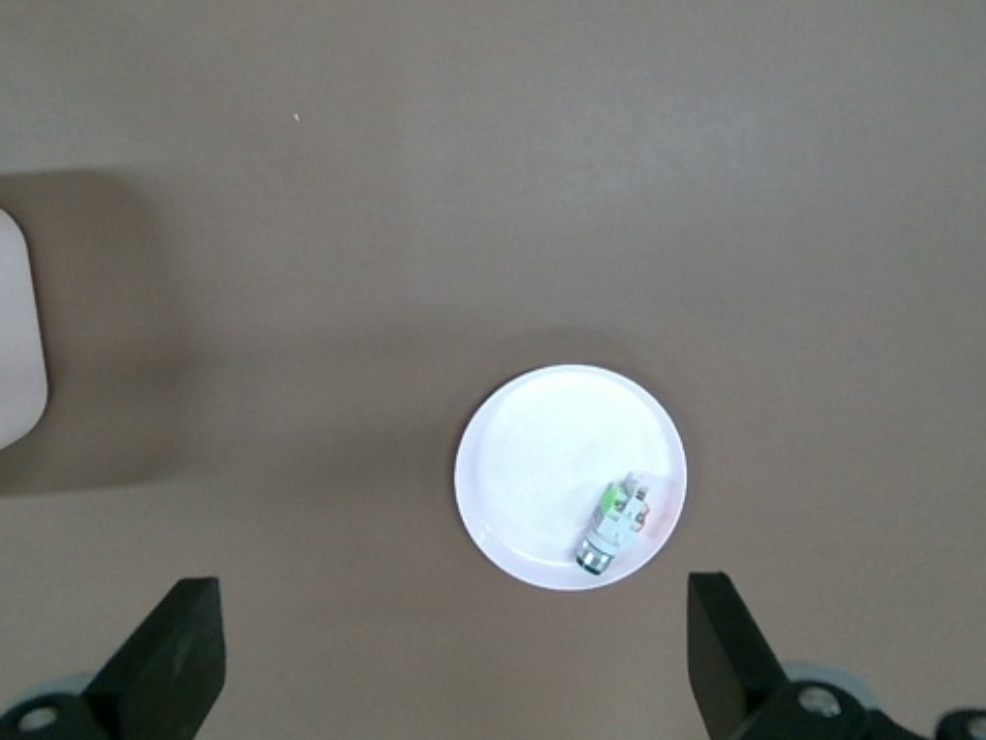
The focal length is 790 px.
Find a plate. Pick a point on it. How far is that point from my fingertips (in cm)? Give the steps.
Where the fingertips would meet: at (456, 590), depth ≈ 16.4 cm
Plate: at (565, 431), depth ≈ 63.3 cm
Ahead = object depth − fingertip depth = 63.3 − 16.4 = 46.9 cm
Right of the fingertips ≈ 5.7 cm
Down from the fingertips ≈ 4.3 cm
Distance = √(ahead² + right² + down²) = √(46.9² + 5.7² + 4.3²) = 47.4 cm
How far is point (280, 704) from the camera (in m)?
0.66
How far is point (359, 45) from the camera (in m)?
0.61
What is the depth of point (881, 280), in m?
0.63
